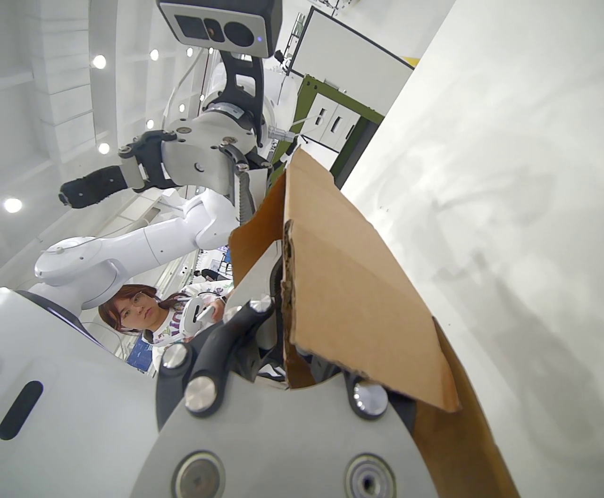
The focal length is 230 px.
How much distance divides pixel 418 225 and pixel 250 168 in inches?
8.53

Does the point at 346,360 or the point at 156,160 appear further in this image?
the point at 156,160

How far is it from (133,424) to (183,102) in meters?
6.704

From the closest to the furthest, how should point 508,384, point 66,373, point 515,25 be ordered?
point 508,384 < point 515,25 < point 66,373

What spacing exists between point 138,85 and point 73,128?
4.692 ft

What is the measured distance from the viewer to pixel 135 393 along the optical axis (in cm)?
34.4

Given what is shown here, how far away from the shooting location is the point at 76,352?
0.303 m

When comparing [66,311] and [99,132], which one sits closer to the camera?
[66,311]

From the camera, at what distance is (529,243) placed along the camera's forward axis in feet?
0.518

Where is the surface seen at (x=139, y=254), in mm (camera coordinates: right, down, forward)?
(-333, 43, 451)

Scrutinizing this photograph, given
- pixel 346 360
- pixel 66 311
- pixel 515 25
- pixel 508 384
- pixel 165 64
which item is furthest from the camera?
pixel 165 64

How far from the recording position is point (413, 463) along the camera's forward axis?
0.149 feet

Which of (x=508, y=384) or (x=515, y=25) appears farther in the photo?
(x=515, y=25)

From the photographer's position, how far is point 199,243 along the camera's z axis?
46.6 cm

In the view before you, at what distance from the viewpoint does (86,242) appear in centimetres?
41.6

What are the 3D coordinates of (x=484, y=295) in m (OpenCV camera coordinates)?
(0.153, 0.052, 0.179)

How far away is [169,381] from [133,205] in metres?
6.172

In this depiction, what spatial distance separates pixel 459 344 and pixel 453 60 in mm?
365

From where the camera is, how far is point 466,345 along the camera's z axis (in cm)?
17.9

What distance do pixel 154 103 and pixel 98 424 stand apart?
6.000 meters

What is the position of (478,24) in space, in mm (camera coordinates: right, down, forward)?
(234, -275, 266)

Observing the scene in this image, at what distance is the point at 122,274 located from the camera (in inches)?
17.90

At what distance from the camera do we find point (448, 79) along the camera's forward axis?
0.298 meters
